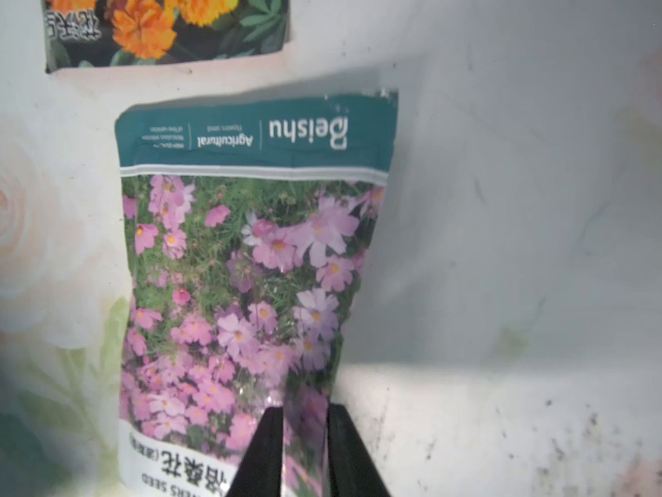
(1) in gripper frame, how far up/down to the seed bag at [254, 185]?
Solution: Up: 0.065 metres.
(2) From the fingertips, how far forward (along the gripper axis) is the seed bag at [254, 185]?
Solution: 0.036 metres.
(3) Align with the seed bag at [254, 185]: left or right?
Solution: Left.
